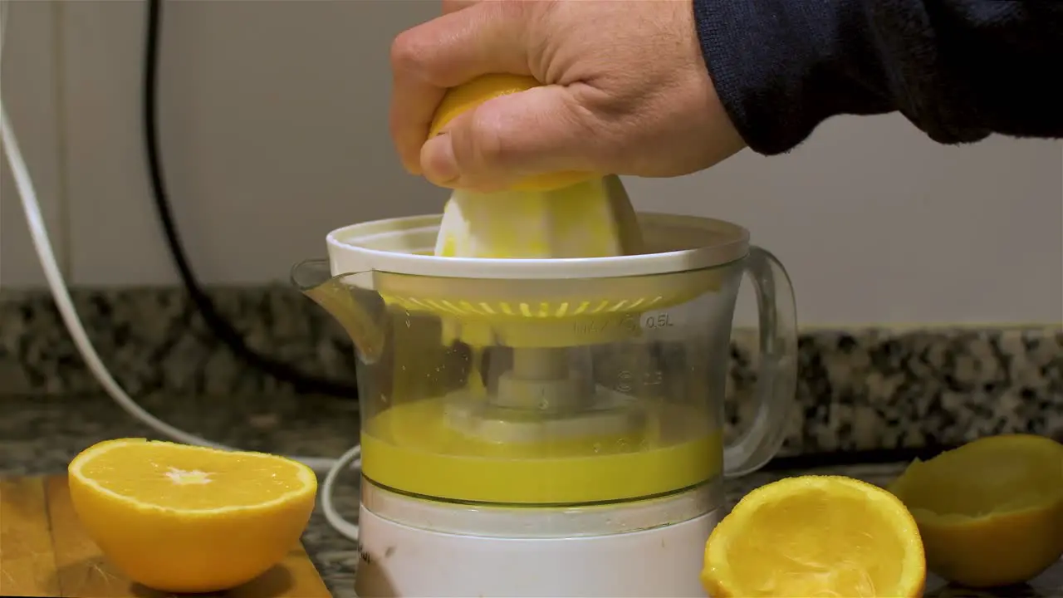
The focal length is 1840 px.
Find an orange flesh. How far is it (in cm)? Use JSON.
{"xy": [190, 477], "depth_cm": 64.1}
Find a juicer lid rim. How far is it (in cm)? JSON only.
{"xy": [531, 269], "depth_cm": 58.9}
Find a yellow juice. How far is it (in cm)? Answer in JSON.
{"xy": [537, 465], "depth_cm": 61.5}
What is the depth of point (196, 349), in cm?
88.2
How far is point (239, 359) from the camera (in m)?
0.885
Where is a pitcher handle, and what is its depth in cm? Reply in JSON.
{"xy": [771, 366], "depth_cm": 68.3}
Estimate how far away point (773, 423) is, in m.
0.686
